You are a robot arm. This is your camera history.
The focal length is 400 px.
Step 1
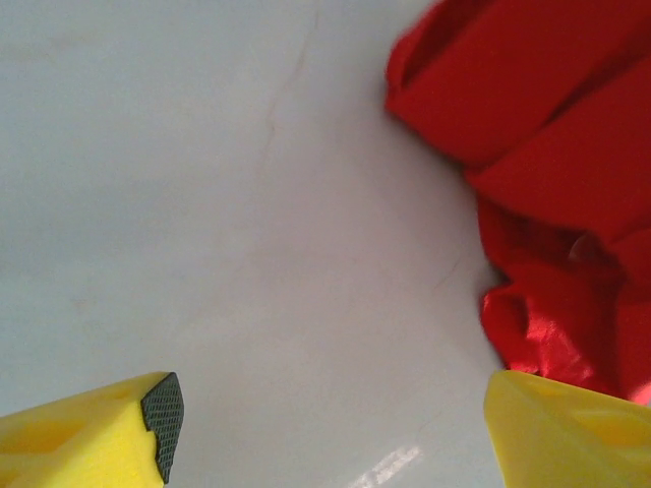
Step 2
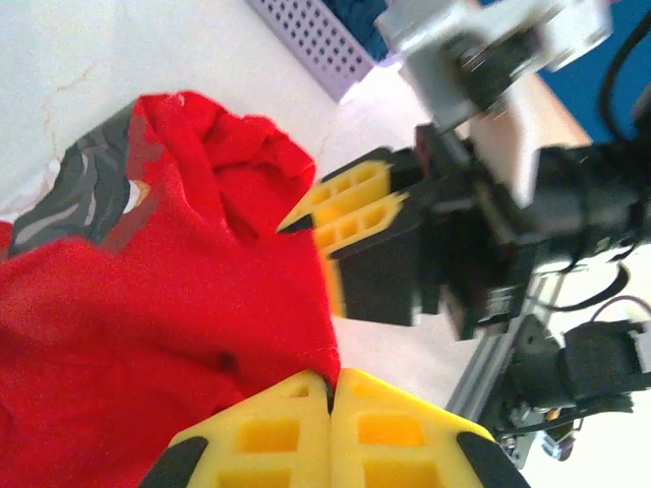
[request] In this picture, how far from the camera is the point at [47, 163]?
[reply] About 32.0 cm.
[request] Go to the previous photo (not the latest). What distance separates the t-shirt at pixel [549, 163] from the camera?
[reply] Close to 22.7 cm.
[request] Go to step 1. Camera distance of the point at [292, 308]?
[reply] 22.2 cm, roughly.
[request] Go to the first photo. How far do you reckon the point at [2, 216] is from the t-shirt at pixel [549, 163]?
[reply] They're about 28.0 cm apart.
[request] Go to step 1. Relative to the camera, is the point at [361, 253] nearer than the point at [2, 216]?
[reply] no
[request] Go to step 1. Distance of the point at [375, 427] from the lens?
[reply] I'd estimate 22.4 cm.
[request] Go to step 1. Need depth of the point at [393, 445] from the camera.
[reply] 22.5 cm or so.
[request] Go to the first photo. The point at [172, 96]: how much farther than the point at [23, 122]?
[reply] By about 3.5 cm.
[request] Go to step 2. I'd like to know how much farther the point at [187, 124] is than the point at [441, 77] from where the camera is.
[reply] 22.2 cm, approximately.
